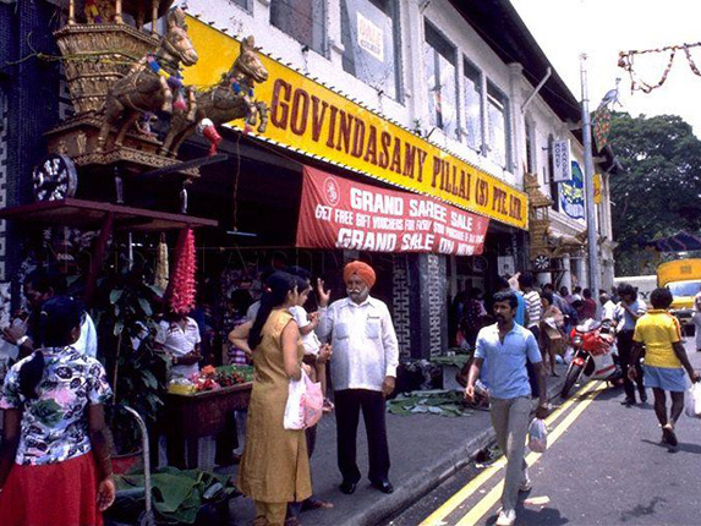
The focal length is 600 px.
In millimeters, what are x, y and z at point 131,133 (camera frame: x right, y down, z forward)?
(-1903, -1122, 5207)

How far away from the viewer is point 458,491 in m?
5.22

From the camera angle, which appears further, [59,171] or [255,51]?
[255,51]

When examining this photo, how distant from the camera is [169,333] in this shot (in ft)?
20.6

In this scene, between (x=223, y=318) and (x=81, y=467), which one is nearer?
(x=81, y=467)

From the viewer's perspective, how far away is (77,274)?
178 inches

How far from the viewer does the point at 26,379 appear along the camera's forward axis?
2.80 metres

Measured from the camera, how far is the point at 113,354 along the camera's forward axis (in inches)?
179

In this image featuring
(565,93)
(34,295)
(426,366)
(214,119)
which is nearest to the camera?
(34,295)

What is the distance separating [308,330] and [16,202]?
105 inches

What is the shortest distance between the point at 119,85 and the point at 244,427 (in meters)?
3.81

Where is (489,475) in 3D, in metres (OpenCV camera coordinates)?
(1.32, 2.01, 5.66)

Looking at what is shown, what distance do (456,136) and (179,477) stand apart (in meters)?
11.3

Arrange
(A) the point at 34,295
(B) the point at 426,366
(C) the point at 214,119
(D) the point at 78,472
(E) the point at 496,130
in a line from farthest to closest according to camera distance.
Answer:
1. (E) the point at 496,130
2. (B) the point at 426,366
3. (C) the point at 214,119
4. (A) the point at 34,295
5. (D) the point at 78,472

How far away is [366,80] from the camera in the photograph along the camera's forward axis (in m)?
10.3

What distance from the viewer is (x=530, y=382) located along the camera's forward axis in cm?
477

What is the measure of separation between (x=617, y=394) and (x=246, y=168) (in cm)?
673

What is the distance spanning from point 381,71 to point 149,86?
22.4ft

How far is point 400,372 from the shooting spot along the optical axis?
896 cm

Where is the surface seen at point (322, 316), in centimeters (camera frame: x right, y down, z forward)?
(-24, 45, 502)

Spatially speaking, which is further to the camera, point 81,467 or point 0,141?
point 0,141

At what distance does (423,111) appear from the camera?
11.8 metres

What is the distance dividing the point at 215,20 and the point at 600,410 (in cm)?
710
